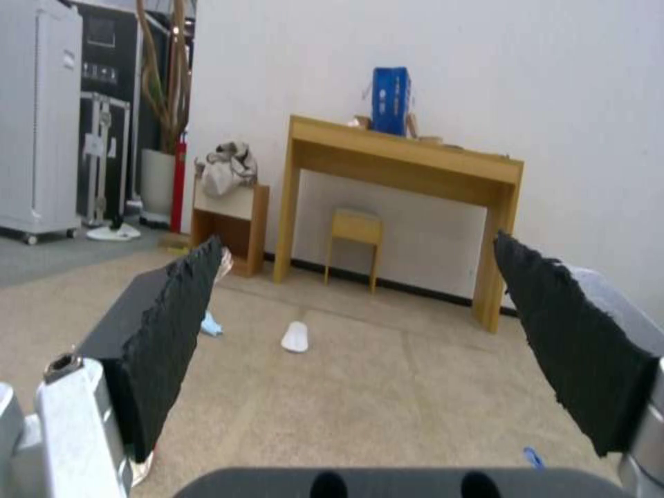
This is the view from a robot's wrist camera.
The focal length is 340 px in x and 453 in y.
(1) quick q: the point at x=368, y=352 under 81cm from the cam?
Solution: no
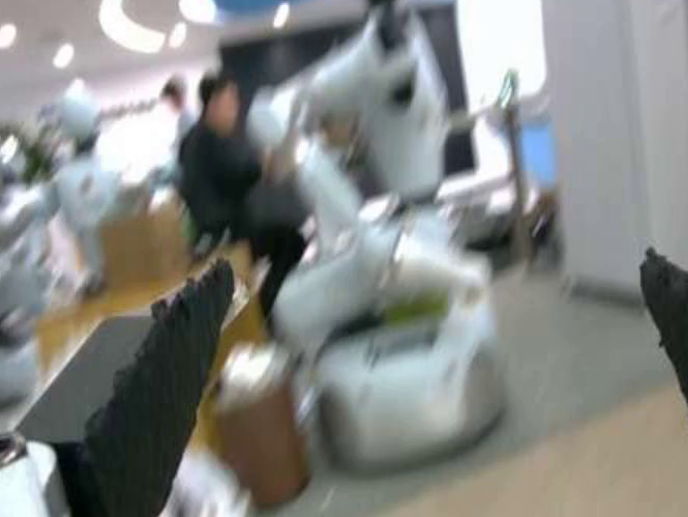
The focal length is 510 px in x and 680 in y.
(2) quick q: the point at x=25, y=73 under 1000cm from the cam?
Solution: yes
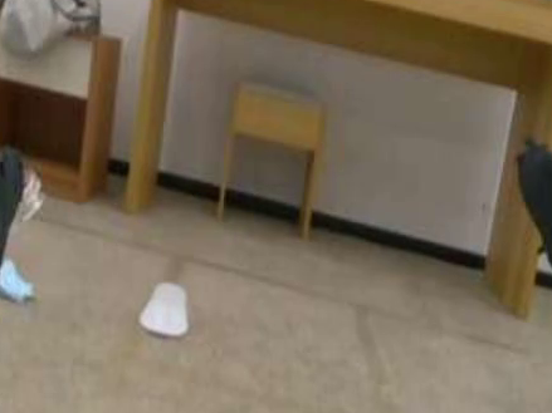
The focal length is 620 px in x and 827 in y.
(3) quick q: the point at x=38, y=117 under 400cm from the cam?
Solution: yes
